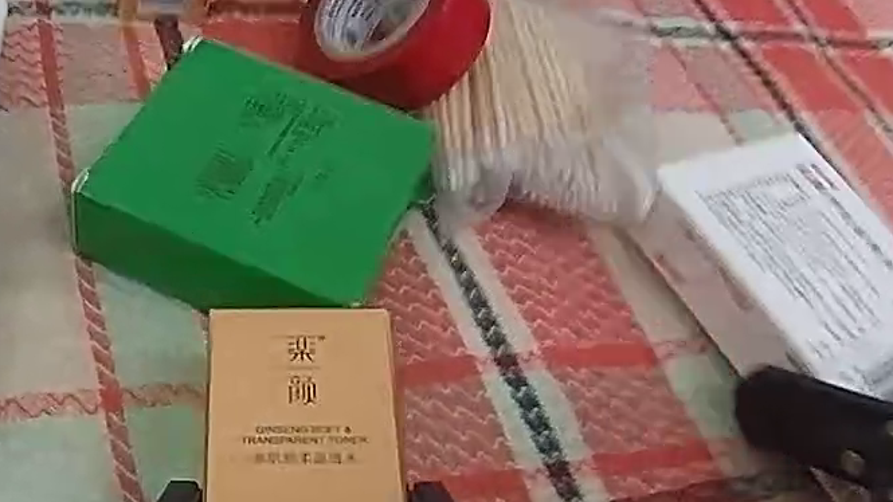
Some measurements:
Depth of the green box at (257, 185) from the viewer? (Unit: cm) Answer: 19.8 centimetres.
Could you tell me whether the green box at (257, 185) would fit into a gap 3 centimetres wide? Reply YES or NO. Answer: NO.
